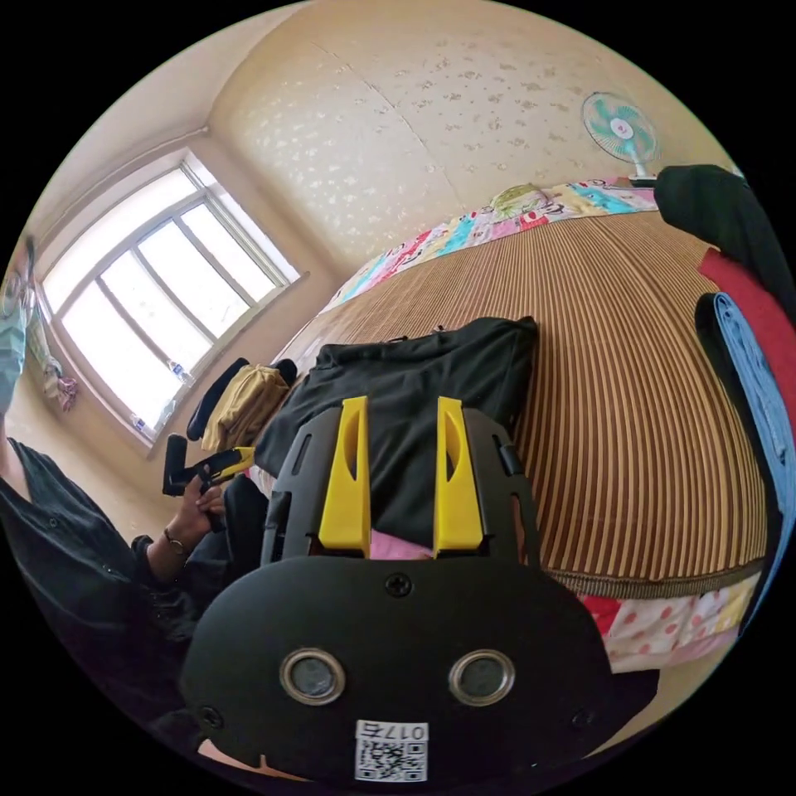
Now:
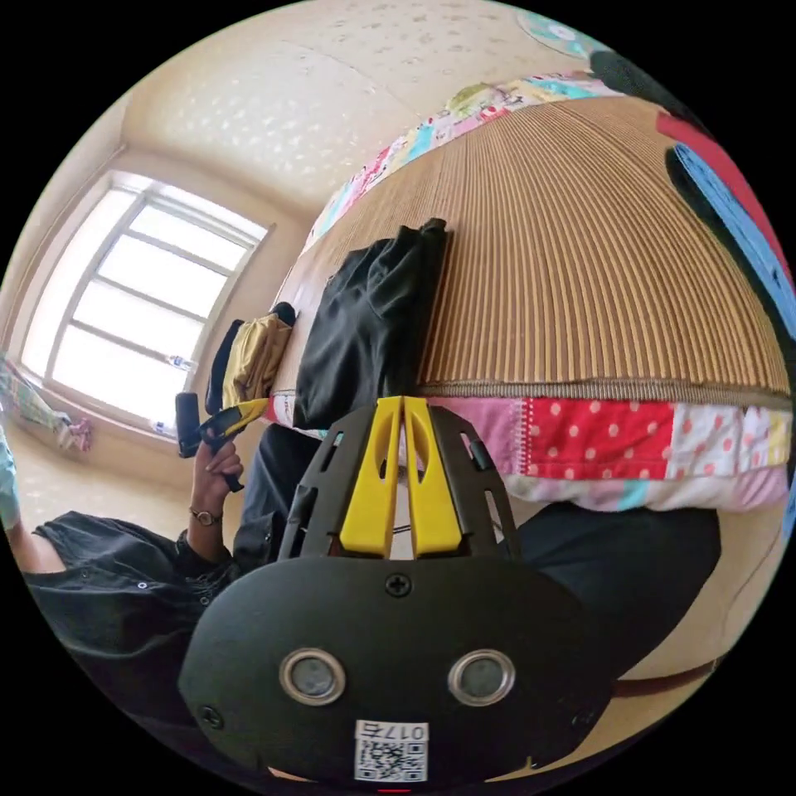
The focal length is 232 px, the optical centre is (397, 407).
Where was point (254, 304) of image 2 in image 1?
[265, 346]
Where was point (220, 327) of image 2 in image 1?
[227, 354]
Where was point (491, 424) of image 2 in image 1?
hidden
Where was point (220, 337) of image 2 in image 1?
[223, 367]
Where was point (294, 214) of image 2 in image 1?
[329, 269]
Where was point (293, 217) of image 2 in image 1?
[327, 272]
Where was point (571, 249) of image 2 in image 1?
[572, 411]
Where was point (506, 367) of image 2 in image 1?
hidden
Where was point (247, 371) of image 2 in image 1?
[234, 418]
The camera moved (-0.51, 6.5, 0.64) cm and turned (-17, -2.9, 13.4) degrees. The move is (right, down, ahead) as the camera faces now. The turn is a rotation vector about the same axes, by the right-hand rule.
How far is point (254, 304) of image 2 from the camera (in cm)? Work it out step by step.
In image 1: (265, 346)
Lens distortion: too large to triangulate
Estimated depth ≈ 147.8 cm
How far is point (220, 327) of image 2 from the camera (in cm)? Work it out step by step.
In image 1: (227, 354)
Lens distortion: too large to triangulate
Estimated depth ≈ 135.3 cm
